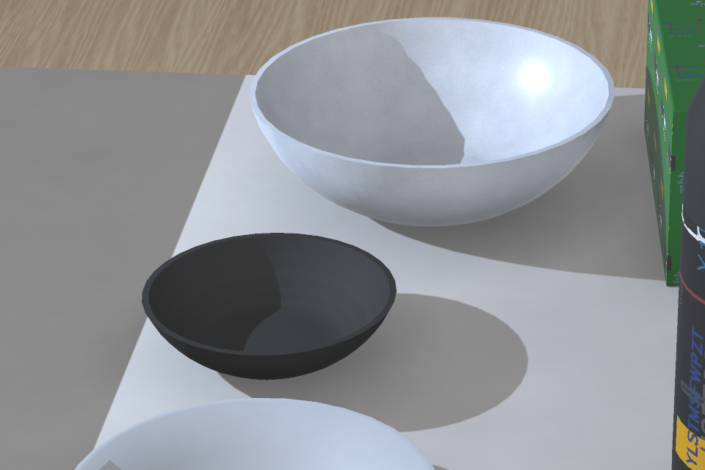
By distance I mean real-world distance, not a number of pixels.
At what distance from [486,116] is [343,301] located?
0.20 meters

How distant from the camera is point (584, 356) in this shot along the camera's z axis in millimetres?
1165

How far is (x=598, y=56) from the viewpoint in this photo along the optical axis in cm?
318.8

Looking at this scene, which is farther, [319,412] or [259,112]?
[259,112]

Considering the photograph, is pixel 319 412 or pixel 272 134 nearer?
pixel 319 412

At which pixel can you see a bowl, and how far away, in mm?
[432,116], 1362 mm

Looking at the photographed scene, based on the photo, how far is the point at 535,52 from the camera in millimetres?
1349

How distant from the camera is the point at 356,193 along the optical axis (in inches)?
48.62

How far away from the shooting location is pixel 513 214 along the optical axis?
1.29 meters

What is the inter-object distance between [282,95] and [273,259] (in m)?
0.14

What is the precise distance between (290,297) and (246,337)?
0.04m

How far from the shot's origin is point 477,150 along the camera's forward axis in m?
1.34

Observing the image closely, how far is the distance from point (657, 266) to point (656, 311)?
0.04 m

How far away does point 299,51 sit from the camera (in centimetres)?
134.0

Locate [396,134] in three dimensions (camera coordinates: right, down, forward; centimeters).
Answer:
(2.3, -5.2, 135.5)

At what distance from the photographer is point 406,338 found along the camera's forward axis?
1.18 meters

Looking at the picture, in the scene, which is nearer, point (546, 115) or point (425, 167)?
point (425, 167)

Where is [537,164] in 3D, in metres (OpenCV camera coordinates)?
(0.087, -0.033, 1.226)
